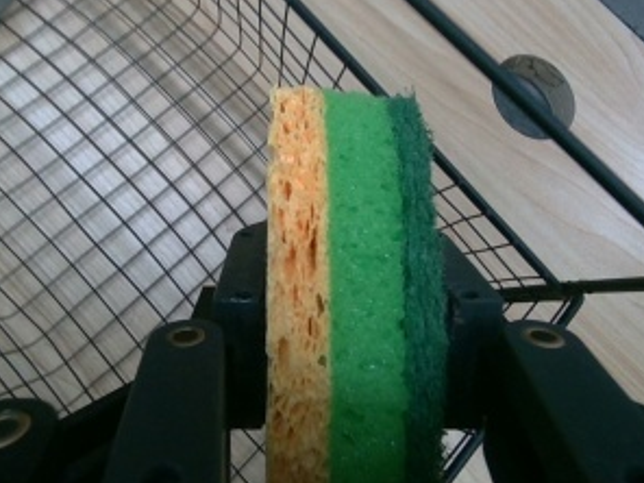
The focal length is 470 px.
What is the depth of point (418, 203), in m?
0.070
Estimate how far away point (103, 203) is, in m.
0.199
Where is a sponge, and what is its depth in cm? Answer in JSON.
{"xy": [357, 340], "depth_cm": 6.6}
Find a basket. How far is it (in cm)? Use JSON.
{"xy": [53, 153], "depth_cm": 20.0}
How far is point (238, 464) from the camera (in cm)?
18.2
